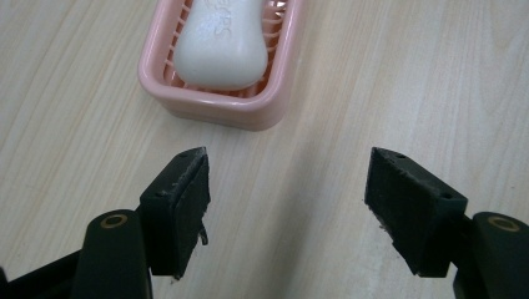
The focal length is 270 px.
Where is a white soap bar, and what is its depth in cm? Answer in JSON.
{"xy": [221, 54], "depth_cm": 13.4}
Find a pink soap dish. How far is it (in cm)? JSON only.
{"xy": [250, 109], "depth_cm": 14.2}
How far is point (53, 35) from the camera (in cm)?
20.1
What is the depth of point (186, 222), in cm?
7.7
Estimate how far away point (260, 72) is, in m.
0.141
